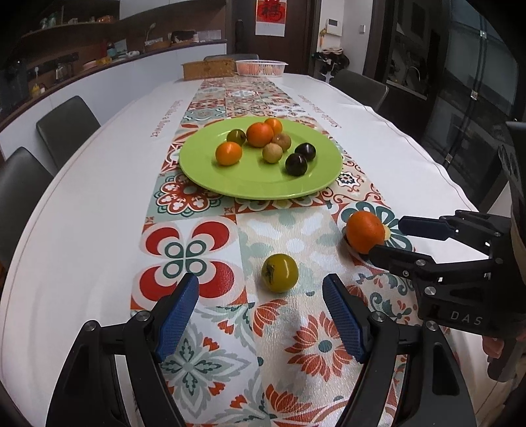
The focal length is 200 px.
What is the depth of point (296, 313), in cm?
13.9
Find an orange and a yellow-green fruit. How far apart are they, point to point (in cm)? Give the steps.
Orange: at (364, 230), depth ≈ 15.5 cm
Yellow-green fruit: at (280, 269), depth ≈ 13.7 cm
Gap in the image plane ≈ 7.9 cm
Depth gap = 15.5 - 13.7 = 1.8 cm
Distance = sqrt(gap in the image plane^2 + depth gap^2) = sqrt(7.9^2 + 1.8^2) = 8.1 cm
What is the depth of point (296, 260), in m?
0.169
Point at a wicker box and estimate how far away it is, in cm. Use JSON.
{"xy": [216, 67], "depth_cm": 74.0}
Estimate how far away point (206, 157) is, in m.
0.251
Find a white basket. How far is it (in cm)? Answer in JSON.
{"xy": [247, 67], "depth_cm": 75.6}
